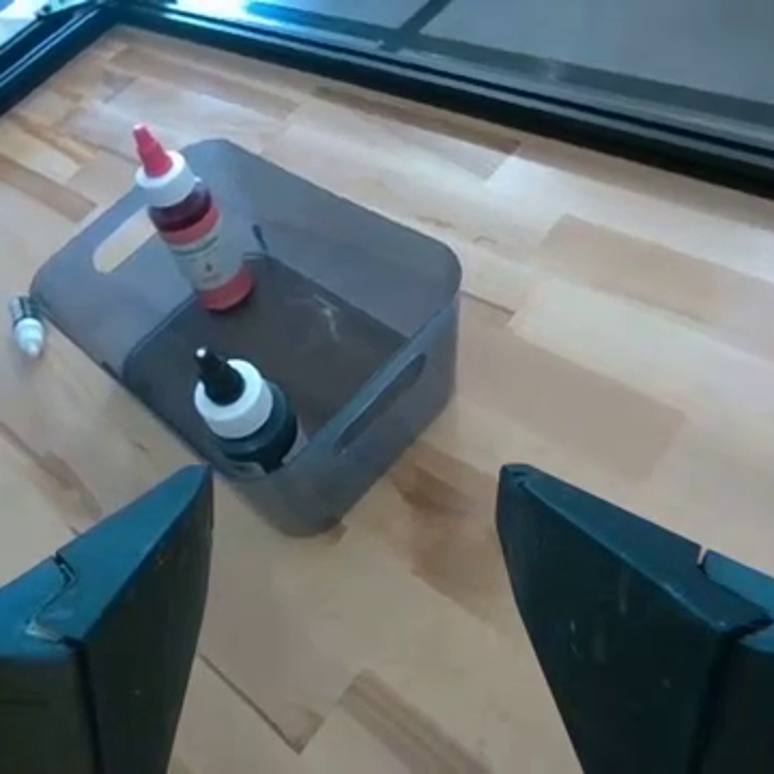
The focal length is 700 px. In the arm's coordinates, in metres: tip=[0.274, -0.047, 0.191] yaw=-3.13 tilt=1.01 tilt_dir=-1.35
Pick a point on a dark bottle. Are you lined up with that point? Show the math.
Dark bottle: at (239, 409)
Going straight down, the gripper lands at: (503, 722)
Error right in the image ≈ -0.072 m
Error up in the image ≈ 0.095 m
Image right, in the arm's axes = (cos(yaw), sin(yaw)) = (cos(-3.13), sin(-3.13)) = (-1.000, -0.012)
Image up, in the arm's axes = (-sin(yaw), cos(yaw)) = (0.012, -1.000)
Move = error right · image right + error up · image up = -0.072 · (-1.000, -0.012) + 0.095 · (0.012, -1.000) = (0.073, -0.094) m
Target = tip + move = (0.274, -0.047) + (0.073, -0.094) = (0.347, -0.141) m
Length of the move = √(0.073² + (-0.094)²) = 0.119 m
Lined up (within 0.02 m)? 0.119 ≥ 0.02, so no
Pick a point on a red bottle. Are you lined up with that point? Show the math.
Red bottle: at (183, 216)
Going straight down, the gripper lands at: (503, 722)
Error right in the image ≈ -0.117 m
Error up in the image ≈ 0.233 m
Image right, in the arm's axes = (cos(yaw), sin(yaw)) = (cos(-3.13), sin(-3.13)) = (-1.000, -0.012)
Image up, in the arm's axes = (-sin(yaw), cos(yaw)) = (0.012, -1.000)
Move = error right · image right + error up · image up = -0.117 · (-1.000, -0.012) + 0.233 · (0.012, -1.000) = (0.120, -0.232) m
Target = tip + move = (0.274, -0.047) + (0.120, -0.232) = (0.394, -0.279) m
Length of the move = √(0.120² + (-0.232)²) = 0.261 m
Lined up (within 0.02 m)? 0.261 ≥ 0.02, so no
